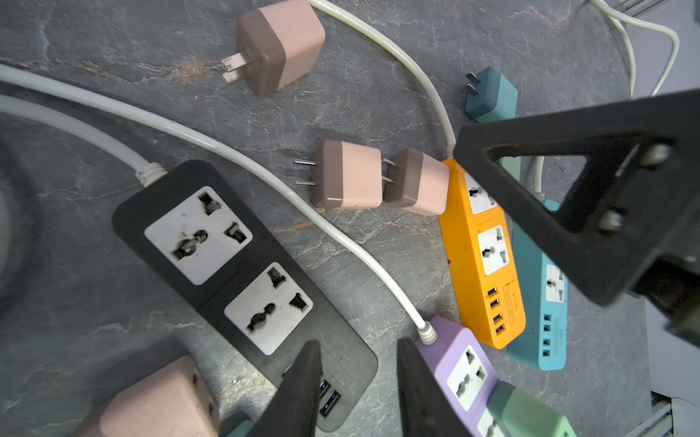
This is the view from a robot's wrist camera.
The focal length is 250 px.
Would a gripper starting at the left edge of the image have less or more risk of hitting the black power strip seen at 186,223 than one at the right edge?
more
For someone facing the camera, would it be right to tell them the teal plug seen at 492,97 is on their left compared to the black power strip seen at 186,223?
yes
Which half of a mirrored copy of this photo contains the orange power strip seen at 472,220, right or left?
left
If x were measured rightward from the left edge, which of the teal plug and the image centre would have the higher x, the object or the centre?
the object
